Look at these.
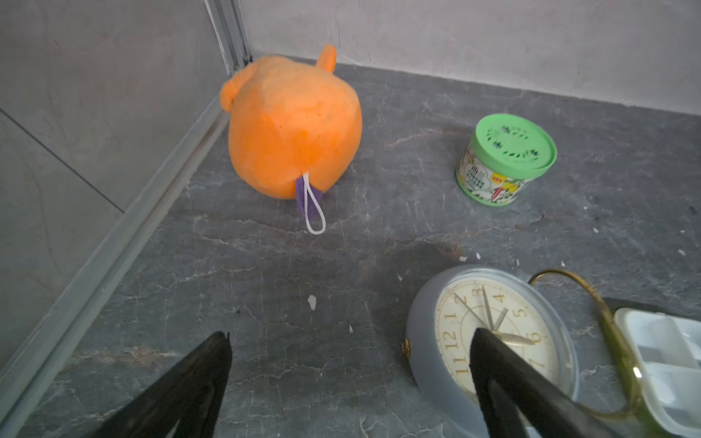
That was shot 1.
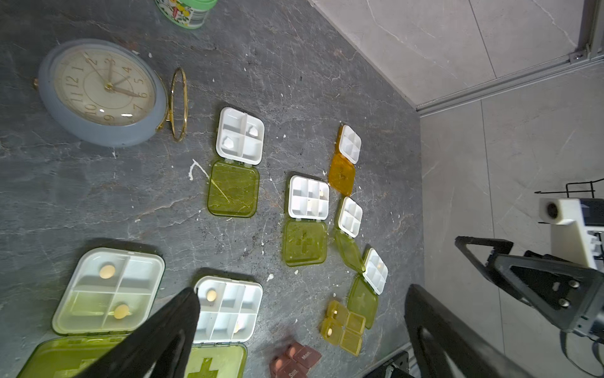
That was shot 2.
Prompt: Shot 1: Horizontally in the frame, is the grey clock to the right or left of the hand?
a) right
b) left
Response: a)

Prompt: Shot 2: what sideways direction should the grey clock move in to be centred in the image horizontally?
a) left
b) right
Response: b)

